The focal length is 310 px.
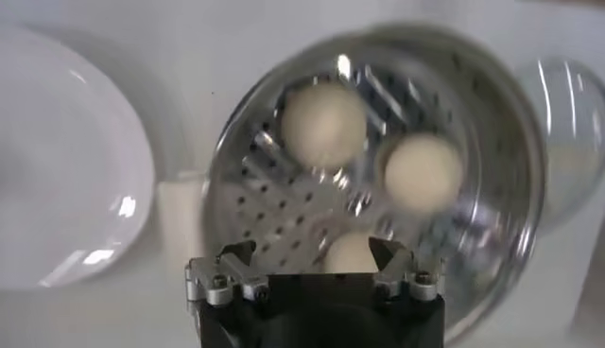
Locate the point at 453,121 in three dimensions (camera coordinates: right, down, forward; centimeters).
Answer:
(15.3, -6.0, 31.8)

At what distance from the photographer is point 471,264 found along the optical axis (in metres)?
0.326

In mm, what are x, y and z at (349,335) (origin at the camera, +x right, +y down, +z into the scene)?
(18, 61, 122)

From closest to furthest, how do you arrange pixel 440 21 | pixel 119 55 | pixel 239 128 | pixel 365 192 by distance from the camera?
pixel 239 128
pixel 365 192
pixel 119 55
pixel 440 21

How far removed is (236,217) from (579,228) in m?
0.671

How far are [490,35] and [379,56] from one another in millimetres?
289

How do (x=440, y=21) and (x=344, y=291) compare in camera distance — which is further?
(x=440, y=21)

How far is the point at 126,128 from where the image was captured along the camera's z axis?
379 mm

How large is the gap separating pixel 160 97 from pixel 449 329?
1.386 ft

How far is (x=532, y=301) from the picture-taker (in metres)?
0.625

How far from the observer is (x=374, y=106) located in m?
0.301

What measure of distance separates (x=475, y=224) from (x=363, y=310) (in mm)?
258

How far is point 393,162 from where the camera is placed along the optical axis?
11.73 inches

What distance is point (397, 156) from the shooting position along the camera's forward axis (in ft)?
0.975

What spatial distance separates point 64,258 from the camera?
41.8cm

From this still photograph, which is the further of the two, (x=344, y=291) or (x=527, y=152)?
(x=527, y=152)

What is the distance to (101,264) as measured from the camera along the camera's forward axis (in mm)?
421

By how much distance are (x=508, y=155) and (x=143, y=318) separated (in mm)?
530

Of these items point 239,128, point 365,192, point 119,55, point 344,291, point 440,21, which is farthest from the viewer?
point 440,21

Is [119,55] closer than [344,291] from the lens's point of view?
No

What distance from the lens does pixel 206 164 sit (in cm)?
43.0

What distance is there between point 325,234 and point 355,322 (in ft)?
0.640

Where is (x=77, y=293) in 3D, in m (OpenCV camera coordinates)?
(-0.326, 0.163, 0.441)
